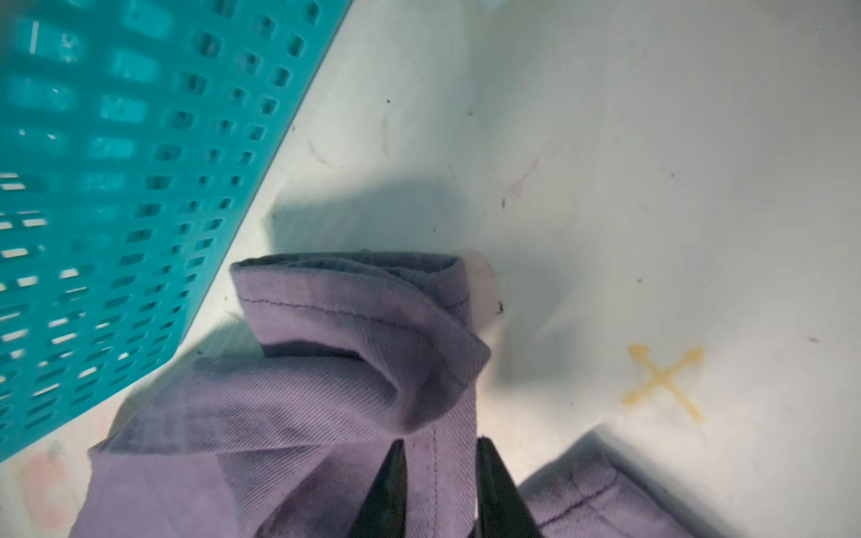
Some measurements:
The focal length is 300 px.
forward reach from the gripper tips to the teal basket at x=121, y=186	0.029 m
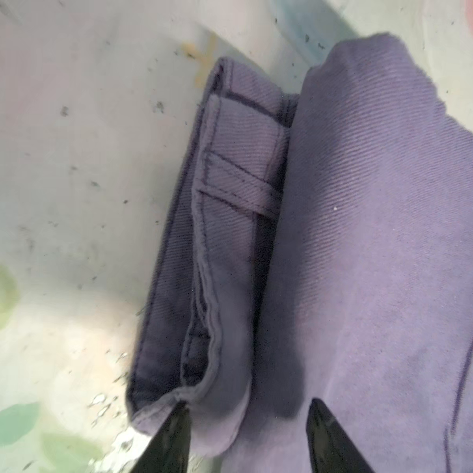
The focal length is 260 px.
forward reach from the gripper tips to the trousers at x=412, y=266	0.058 m
